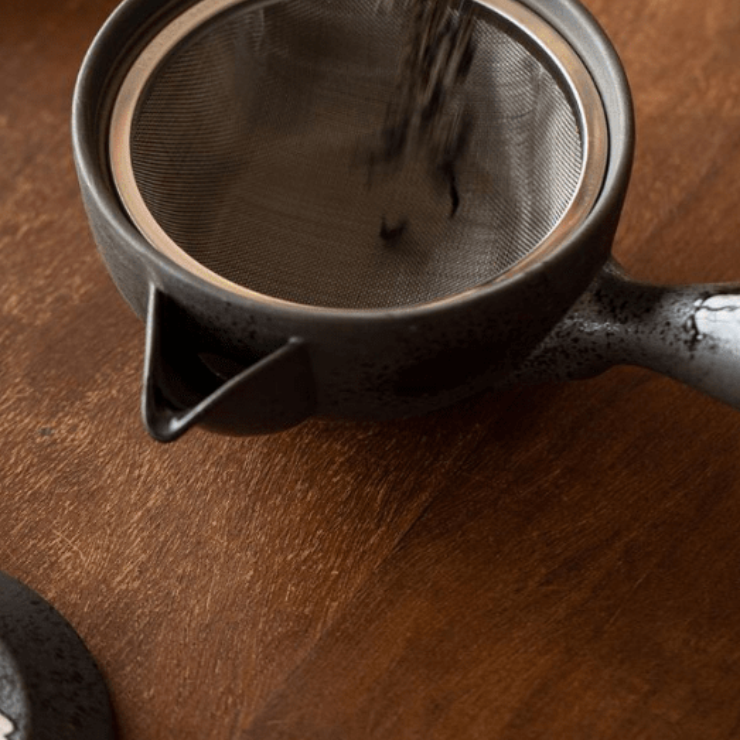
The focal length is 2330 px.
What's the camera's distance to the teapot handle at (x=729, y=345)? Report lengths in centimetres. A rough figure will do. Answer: The depth is 36 centimetres.
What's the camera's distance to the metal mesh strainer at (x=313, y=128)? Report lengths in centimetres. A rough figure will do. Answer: The depth is 43 centimetres.
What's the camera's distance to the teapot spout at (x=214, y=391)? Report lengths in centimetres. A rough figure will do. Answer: The depth is 37 centimetres.
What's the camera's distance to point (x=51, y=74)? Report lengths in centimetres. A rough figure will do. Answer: The depth is 47 centimetres.
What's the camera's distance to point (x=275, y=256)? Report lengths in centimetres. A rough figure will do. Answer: The depth is 42 centimetres.
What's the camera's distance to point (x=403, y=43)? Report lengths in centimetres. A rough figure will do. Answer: The depth is 43 centimetres.
